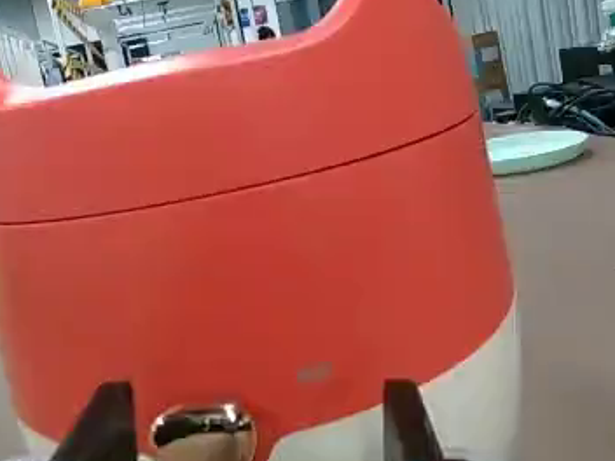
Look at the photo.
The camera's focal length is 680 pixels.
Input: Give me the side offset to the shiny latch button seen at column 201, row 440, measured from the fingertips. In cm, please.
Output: Looks like 1.5 centimetres left.
